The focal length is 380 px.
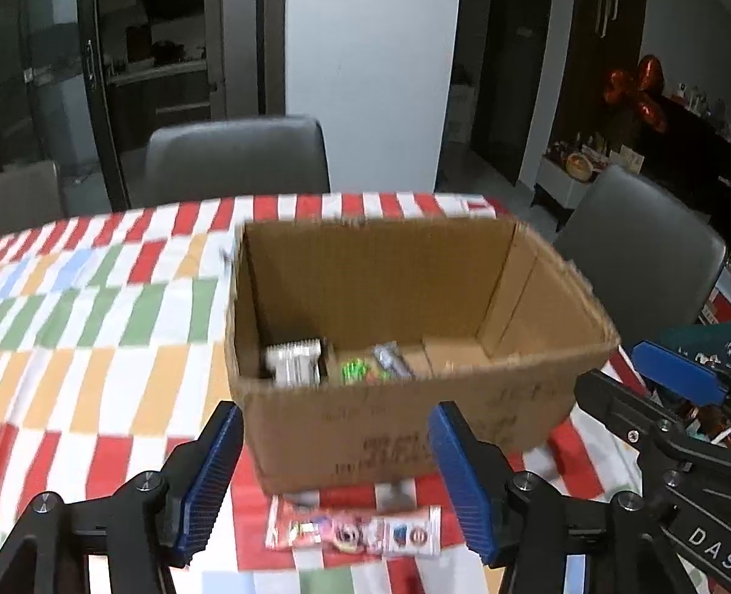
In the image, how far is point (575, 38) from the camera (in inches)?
66.87

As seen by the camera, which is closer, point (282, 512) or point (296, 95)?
point (282, 512)

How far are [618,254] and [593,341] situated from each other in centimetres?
62.3

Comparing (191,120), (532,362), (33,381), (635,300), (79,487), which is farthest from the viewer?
(191,120)

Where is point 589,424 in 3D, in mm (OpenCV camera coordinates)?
(233, 127, 323)

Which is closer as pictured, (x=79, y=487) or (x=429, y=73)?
(x=79, y=487)

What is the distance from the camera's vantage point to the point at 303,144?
2.281ft

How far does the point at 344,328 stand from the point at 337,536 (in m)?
0.183

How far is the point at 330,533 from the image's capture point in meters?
0.228

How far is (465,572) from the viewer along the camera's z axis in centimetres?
21.8

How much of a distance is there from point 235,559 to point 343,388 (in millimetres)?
175

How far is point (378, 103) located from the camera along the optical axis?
4.094 ft

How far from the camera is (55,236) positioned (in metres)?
0.508

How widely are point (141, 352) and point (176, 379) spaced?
0.060 metres

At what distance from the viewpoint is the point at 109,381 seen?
31.1 cm

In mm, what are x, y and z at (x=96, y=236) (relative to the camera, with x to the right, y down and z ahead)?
(-449, -108, 511)

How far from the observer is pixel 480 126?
320.0 centimetres

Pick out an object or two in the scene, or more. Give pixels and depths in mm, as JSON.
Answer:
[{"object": "white pillar", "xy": [372, 49], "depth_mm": 1105}, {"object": "cardboard box", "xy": [402, 435], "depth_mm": 207}, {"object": "striped table", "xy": [35, 325], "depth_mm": 350}, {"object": "flat snack packet", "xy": [353, 530], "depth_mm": 232}]
